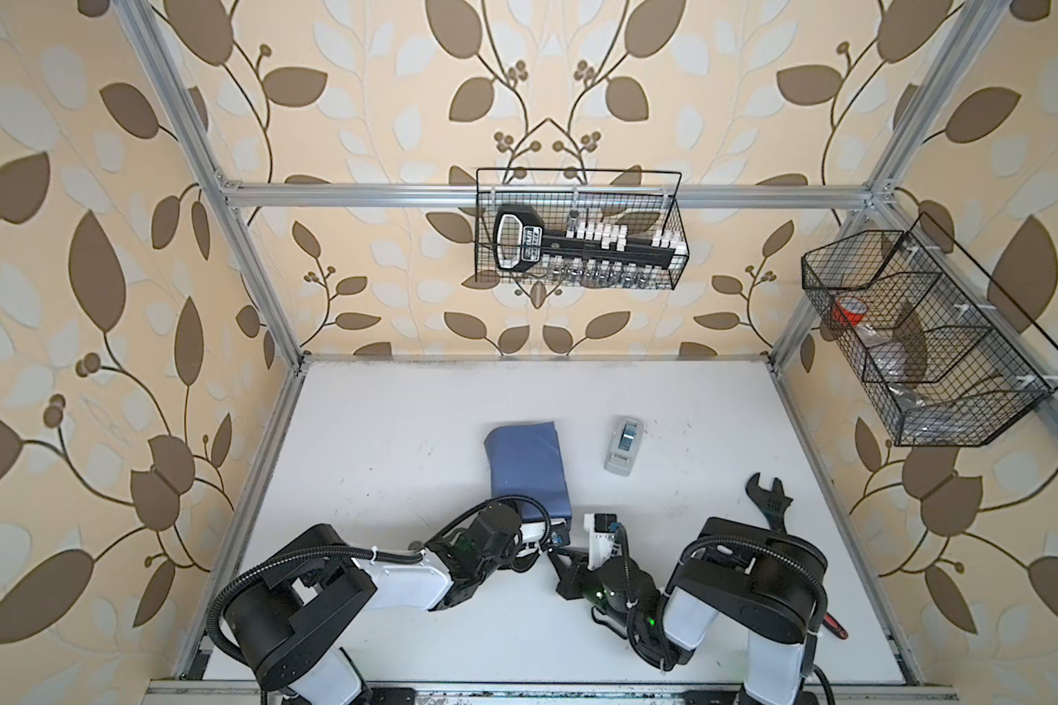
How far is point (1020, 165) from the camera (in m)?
0.679
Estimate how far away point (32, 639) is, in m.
0.592
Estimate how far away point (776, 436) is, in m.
1.094
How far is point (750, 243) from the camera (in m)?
1.026
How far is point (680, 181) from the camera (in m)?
0.888
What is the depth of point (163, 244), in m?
0.816
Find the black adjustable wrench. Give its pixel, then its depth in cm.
(772, 504), 96.7 cm
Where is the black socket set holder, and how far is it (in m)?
(522, 243), 0.858 m
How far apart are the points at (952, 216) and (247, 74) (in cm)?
112.1
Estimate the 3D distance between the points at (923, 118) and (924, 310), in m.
0.311
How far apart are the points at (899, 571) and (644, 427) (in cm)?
50.5
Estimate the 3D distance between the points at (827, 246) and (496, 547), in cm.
73.2
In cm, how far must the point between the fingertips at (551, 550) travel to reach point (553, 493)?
10.2
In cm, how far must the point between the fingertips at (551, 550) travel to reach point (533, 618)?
11.8
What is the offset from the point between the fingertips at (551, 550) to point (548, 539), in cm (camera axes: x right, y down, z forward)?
-1.6, -5.5, -13.3
